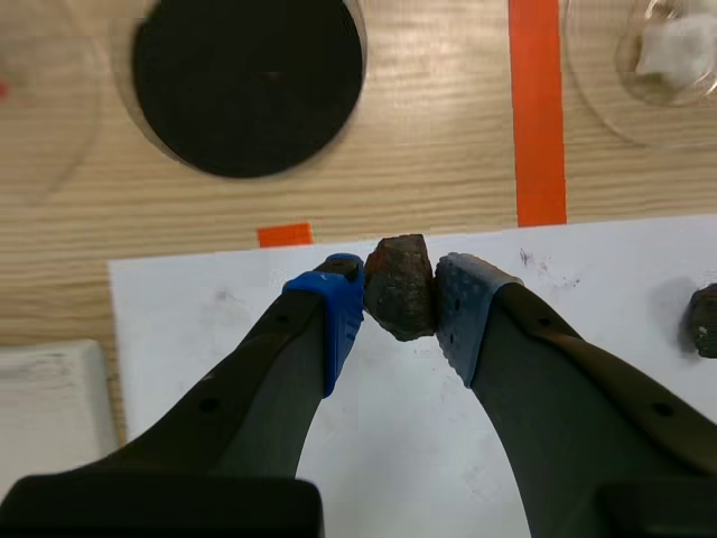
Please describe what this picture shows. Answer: A two-fingered gripper holds a small, dark brown, rock-like object above a table, with a dark round object, clear round containers and another dark lump visible nearby.
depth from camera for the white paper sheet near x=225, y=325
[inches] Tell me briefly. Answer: Around 6.7 inches.
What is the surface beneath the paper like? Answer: It is a light brown surface with a wood-grain appearance.
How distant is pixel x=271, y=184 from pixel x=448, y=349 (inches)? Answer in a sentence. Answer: It comes to 3.5 inches.
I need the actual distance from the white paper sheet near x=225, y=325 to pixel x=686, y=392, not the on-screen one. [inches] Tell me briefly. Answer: Looks like 7.5 inches.
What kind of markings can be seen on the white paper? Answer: The paper bears faint, dark smudges and specks.
